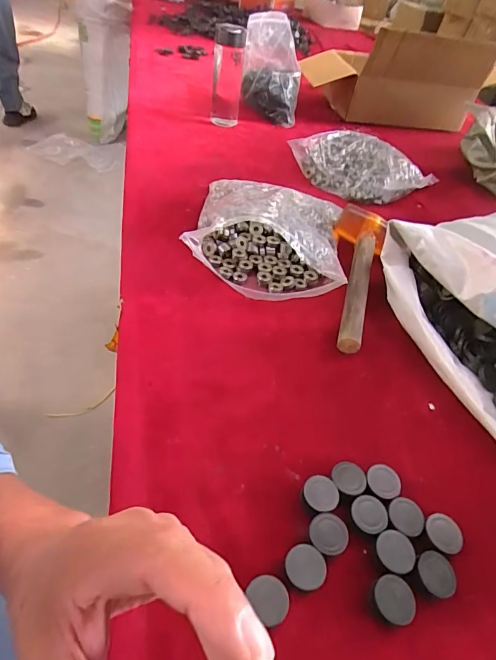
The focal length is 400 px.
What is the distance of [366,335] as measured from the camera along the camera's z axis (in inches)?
21.51

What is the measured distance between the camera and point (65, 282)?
1.437m

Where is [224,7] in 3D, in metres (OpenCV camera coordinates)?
(-0.098, -1.342, 1.638)

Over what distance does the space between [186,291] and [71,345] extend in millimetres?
848

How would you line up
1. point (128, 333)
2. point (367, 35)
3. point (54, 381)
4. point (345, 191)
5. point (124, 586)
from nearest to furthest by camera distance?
point (124, 586), point (128, 333), point (345, 191), point (54, 381), point (367, 35)

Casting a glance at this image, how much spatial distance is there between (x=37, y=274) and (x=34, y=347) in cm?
31.9

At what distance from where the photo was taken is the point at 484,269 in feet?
1.606

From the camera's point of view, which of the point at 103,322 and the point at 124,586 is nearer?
the point at 124,586

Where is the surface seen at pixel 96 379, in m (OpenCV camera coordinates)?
(-0.445, 0.145, 1.190)

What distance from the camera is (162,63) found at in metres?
1.255

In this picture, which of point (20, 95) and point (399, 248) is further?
point (20, 95)

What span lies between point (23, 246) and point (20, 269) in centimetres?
13.5

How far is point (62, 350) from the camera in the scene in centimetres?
125.5

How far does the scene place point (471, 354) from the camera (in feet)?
1.617

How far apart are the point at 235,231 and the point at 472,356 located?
1.232 feet

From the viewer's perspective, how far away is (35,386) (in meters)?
1.179

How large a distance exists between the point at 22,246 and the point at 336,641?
5.203 ft

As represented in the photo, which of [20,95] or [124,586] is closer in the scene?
[124,586]

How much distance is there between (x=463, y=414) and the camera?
1.510 ft

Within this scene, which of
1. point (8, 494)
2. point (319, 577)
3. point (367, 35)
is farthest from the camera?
point (367, 35)

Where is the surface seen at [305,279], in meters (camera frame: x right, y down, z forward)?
(0.085, -0.076, 0.595)

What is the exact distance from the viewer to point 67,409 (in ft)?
3.713

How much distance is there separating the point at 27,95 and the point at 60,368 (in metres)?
1.920
